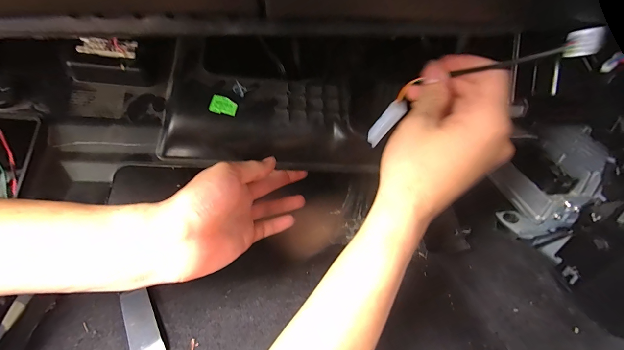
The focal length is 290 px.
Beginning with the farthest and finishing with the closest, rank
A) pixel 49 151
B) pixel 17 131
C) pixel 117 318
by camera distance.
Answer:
pixel 117 318, pixel 17 131, pixel 49 151

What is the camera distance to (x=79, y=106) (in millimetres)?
275

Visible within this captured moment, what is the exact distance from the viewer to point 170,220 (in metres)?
0.20

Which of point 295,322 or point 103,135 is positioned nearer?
point 295,322

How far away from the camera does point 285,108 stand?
11.27 inches

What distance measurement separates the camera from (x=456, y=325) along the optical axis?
0.32 meters

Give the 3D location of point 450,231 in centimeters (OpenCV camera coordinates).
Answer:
(15.5, 6.3, 32.2)

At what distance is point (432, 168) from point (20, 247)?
0.26m

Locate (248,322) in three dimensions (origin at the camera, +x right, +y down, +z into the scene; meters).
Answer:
(-0.072, 0.168, 0.327)

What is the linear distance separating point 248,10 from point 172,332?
1.112ft

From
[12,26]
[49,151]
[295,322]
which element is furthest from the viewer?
[49,151]

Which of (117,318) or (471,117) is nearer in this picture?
(471,117)

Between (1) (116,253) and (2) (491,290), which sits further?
(2) (491,290)

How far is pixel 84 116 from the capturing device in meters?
0.27

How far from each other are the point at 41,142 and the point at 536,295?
48.5 centimetres

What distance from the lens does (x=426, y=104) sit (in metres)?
0.21

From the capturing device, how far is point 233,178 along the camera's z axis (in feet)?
0.74

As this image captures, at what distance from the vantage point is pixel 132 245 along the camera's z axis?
0.611ft

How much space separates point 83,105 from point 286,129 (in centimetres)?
19.5

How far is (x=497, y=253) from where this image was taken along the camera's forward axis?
317 mm

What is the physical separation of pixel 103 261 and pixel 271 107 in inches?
7.22

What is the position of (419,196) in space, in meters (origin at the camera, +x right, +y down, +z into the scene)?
(0.071, 0.014, 0.190)

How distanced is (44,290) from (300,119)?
0.751ft
